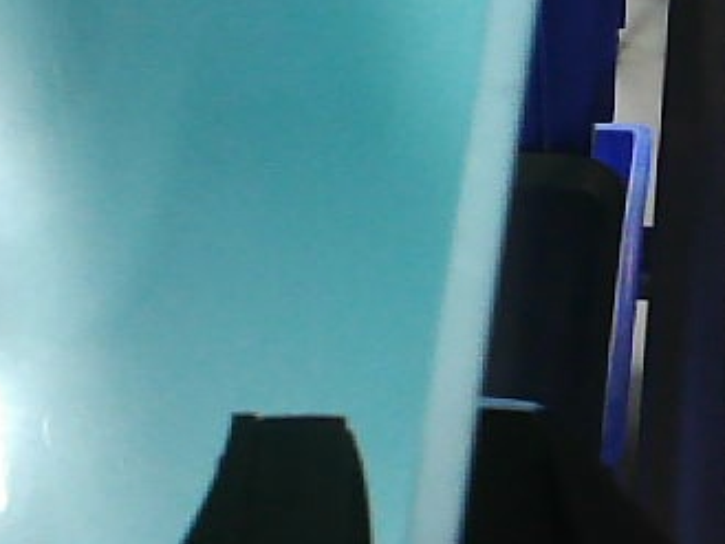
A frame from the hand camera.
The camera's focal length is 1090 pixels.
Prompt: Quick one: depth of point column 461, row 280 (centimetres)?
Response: Maybe 11.1 centimetres.

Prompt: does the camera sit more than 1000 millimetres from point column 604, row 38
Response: No

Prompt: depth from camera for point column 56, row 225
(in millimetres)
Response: Approximately 212 millimetres.

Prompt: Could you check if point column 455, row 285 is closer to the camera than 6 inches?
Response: Yes

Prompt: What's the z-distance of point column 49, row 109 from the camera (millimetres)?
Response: Its depth is about 216 millimetres.

